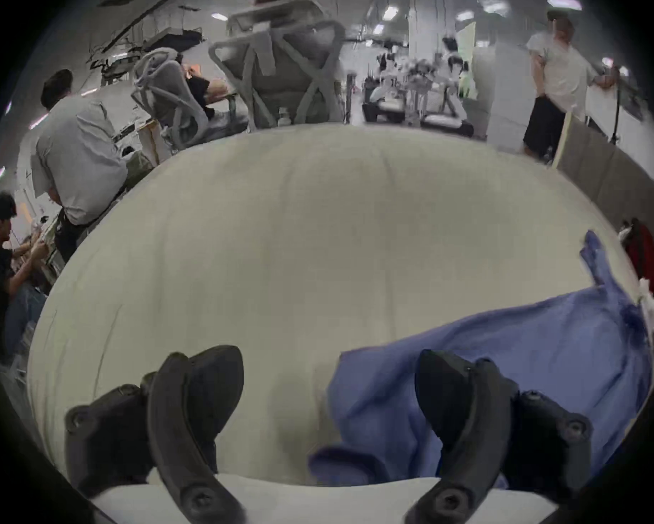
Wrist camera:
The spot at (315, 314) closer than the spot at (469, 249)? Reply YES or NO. YES
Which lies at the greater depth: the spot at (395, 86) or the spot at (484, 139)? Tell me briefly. The spot at (395, 86), it's more distant.
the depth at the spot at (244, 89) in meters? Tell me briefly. Close to 0.612 meters.
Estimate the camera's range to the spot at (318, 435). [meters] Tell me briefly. The spot at (318, 435) sits about 0.099 meters away.
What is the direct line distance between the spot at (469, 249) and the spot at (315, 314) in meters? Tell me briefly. Best guess: 0.185 meters.
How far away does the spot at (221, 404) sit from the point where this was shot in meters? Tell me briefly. About 0.066 meters from the camera.
